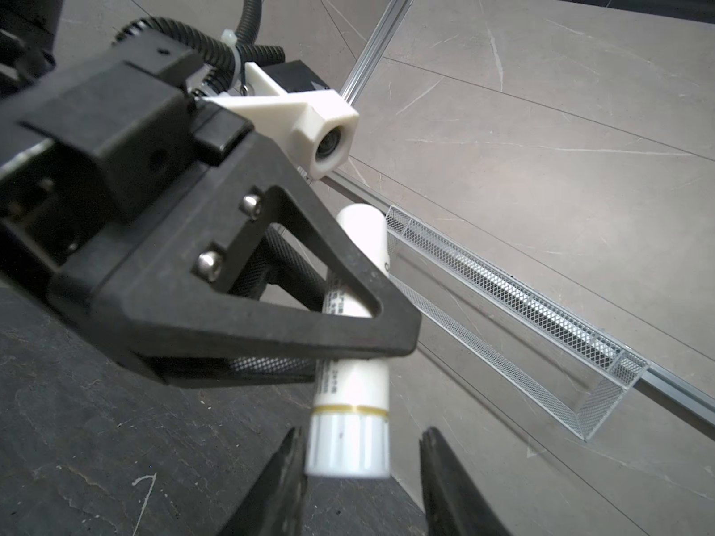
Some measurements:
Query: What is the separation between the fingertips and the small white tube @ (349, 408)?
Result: Roughly 1.4 centimetres
